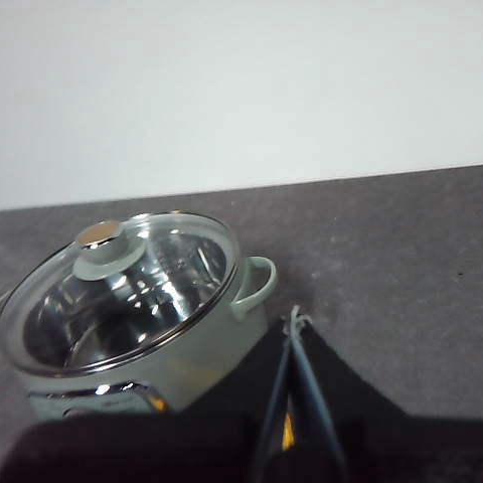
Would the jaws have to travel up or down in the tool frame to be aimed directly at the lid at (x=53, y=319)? Go down.
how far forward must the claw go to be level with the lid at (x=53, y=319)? It's 310 mm.
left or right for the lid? Hmm, left.
